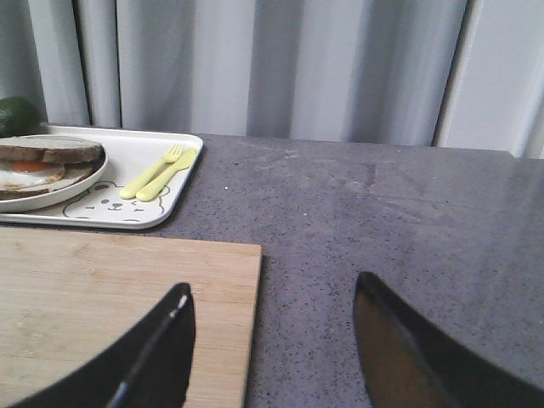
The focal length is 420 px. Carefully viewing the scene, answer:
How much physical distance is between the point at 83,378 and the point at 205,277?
0.31m

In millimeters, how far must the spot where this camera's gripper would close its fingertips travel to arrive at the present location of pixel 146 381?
50

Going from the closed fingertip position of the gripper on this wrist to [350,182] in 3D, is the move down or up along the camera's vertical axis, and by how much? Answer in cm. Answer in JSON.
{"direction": "up", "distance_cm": 4.9}

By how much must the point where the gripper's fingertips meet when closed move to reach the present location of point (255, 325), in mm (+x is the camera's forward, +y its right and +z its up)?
(237, -15, -78)

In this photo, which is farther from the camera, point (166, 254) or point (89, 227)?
point (89, 227)

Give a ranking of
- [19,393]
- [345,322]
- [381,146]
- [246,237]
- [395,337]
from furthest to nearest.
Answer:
[381,146], [246,237], [345,322], [19,393], [395,337]

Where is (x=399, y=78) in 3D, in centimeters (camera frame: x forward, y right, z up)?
(69.4, 21.5, 19.1)

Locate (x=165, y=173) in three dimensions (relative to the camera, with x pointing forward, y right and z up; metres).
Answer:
(0.570, -0.142, 0.028)

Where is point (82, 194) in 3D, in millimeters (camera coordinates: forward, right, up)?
(527, -233, 0)

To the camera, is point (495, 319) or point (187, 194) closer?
point (495, 319)

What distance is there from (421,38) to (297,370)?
554 millimetres

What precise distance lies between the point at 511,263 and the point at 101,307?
1.328 feet

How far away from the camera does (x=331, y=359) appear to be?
1.073 feet

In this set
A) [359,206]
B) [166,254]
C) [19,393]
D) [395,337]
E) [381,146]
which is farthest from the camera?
[381,146]

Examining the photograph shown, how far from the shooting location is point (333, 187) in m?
0.58

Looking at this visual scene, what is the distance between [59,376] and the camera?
0.29 metres

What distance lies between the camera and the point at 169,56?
71.7 centimetres

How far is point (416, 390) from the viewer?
7.0 cm

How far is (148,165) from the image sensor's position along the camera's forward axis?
603 mm

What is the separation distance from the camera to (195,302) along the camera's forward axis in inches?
4.19

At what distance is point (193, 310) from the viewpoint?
10.6 cm

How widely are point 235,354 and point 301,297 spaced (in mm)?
97

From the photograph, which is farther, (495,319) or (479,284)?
(479,284)

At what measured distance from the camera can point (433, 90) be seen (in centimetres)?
69.1

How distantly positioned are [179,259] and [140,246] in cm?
4.5

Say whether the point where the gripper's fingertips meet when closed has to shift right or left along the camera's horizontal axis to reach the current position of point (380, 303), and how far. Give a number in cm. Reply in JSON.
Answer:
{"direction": "right", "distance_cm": 2.2}

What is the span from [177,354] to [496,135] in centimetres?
74.2
